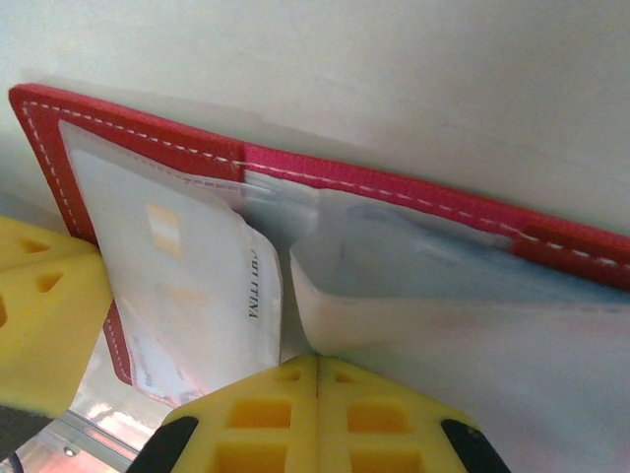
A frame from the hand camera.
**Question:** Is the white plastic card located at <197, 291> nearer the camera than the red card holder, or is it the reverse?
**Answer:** I'd say the red card holder.

